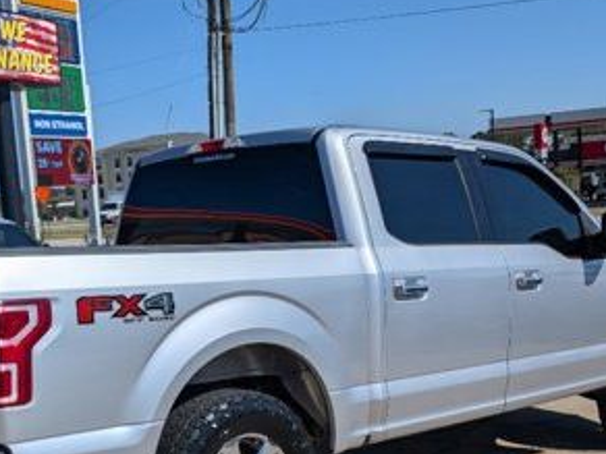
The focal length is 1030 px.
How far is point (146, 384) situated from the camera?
367 centimetres

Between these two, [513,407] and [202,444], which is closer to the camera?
[202,444]

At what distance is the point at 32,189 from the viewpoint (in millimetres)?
14704

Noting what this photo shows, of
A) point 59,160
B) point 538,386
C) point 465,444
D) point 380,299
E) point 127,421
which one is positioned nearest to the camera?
point 127,421

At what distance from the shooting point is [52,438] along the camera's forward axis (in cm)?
341

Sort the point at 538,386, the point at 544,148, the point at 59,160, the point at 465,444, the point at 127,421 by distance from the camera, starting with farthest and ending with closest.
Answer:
the point at 544,148 > the point at 59,160 > the point at 465,444 > the point at 538,386 > the point at 127,421

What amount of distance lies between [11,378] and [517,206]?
3353 mm

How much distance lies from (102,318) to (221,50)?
25.1 m

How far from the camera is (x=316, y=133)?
4.89 m

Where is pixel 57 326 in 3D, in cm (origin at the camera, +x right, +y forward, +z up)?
(-83, 341, -33)

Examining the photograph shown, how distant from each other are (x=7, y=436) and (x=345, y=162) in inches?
85.7

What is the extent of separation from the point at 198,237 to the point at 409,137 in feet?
3.85

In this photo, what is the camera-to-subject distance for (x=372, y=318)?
4.62 m

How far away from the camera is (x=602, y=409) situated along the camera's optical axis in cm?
642

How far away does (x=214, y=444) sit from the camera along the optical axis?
384 centimetres

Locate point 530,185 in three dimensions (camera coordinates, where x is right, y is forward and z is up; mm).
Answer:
(1277, 6012, 225)

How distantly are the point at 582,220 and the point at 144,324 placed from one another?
133 inches

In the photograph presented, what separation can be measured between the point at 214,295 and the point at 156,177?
1.79 meters

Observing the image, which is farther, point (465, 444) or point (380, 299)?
point (465, 444)

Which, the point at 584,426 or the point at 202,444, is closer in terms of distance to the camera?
the point at 202,444

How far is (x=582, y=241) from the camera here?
6.04m

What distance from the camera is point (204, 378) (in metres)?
4.00

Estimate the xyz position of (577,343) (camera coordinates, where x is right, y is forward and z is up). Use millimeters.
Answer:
(1539, 5901, -660)
